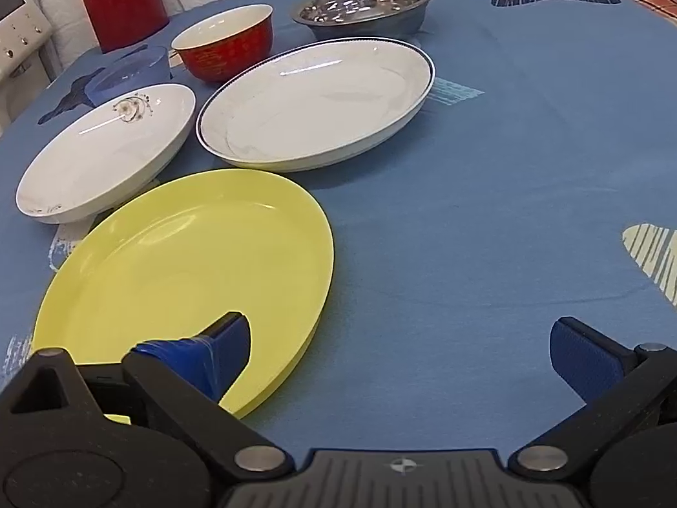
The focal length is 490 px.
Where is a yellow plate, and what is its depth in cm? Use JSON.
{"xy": [186, 270], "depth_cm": 25.4}
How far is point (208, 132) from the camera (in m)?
0.325
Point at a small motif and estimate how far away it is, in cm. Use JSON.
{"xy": [129, 110], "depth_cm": 40.5}
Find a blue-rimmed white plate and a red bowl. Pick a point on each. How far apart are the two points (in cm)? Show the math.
Blue-rimmed white plate: at (315, 102), depth ~ 37.4 cm
Red bowl: at (224, 41), depth ~ 40.0 cm
Difference across the image ~ 11.4 cm
Depth difference = 40.0 - 37.4 = 2.6 cm
Total distance = sqrt(difference across the image**2 + depth difference**2) = sqrt(11.4**2 + 2.6**2) = 11.7 cm
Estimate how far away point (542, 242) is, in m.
0.237
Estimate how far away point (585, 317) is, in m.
0.199
